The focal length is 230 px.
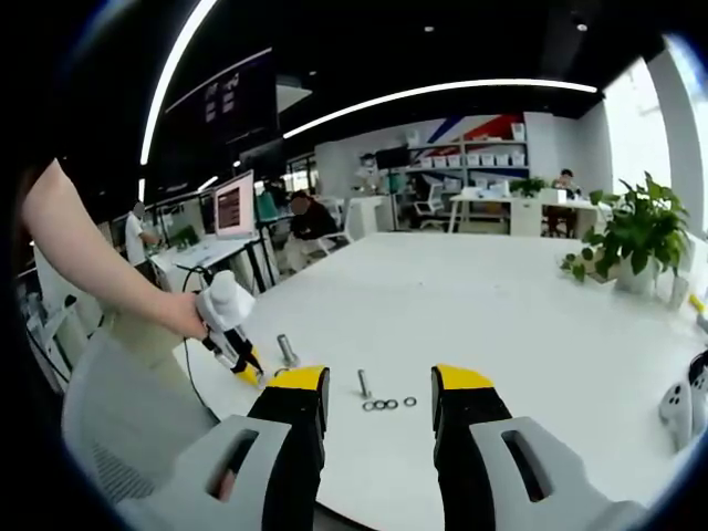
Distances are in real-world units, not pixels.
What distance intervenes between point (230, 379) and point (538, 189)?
11.520ft

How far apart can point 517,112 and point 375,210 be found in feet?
13.26

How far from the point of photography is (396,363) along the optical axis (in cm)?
38.6

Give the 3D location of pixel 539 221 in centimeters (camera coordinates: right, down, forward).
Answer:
(207.1, -53.5, 234.0)

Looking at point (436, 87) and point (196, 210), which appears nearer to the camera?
point (436, 87)

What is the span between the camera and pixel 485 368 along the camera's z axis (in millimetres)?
330

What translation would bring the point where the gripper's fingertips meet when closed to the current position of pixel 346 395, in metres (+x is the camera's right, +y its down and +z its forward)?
(-0.052, 0.150, 0.199)

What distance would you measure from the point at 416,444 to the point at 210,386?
39.4cm

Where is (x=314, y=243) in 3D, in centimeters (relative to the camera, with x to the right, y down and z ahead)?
(-62.4, -22.6, 247.7)

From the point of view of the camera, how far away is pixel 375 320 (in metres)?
0.53

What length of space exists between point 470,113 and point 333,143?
3.72 m

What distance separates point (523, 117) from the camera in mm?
3587

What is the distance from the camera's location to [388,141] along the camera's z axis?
5.33 m

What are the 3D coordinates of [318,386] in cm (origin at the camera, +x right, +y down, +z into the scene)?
(-2.2, 5.0, 8.6)

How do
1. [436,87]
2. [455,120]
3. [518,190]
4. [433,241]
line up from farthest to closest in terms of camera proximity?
[455,120]
[436,87]
[518,190]
[433,241]

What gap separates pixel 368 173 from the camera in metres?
5.31

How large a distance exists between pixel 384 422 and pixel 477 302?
37.0cm

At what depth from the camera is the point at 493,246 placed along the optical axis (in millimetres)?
892

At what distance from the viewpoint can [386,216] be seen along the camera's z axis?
4270 mm

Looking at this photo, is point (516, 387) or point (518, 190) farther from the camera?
point (518, 190)

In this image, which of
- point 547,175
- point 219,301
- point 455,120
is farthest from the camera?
point 455,120

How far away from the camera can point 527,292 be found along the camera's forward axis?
0.52 m

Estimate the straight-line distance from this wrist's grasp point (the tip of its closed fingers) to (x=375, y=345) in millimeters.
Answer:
329

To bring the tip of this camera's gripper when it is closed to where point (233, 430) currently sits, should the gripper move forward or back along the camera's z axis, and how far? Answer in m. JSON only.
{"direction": "back", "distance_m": 0.078}

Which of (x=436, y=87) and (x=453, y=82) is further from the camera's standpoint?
(x=436, y=87)

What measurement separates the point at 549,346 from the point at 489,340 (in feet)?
0.42

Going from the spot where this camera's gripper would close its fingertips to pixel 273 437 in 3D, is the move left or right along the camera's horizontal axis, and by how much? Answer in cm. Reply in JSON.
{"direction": "left", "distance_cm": 4.1}
